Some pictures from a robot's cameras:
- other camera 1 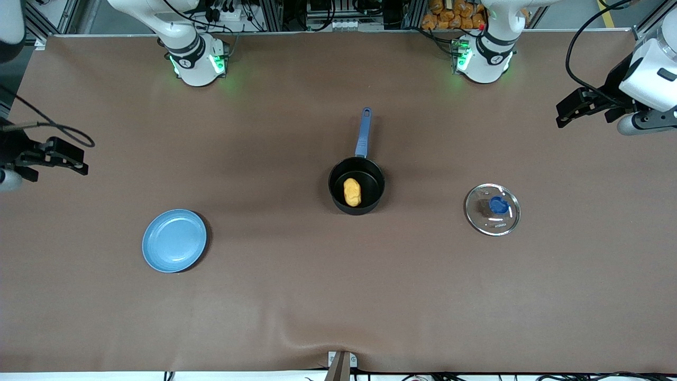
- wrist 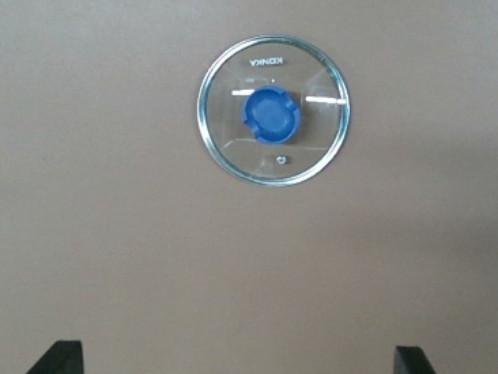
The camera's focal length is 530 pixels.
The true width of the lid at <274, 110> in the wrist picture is 6.8 in.
